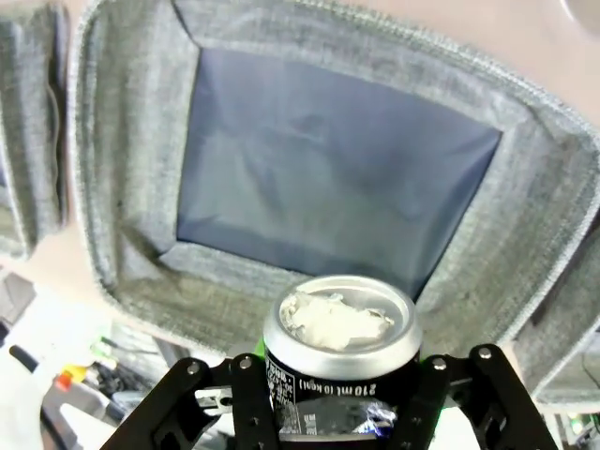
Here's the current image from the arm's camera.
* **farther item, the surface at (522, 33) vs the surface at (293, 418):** surface at (522, 33)
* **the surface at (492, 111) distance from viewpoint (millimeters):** 184
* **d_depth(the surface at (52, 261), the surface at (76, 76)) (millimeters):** 194
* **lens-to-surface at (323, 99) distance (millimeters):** 204
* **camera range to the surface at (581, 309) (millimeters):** 184
